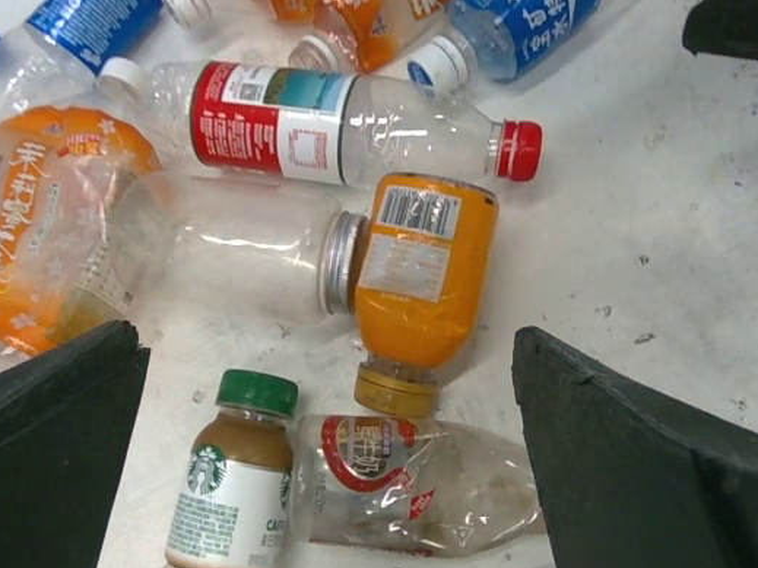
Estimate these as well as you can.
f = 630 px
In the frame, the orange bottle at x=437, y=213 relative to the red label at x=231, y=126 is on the right.
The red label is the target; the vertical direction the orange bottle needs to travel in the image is up.
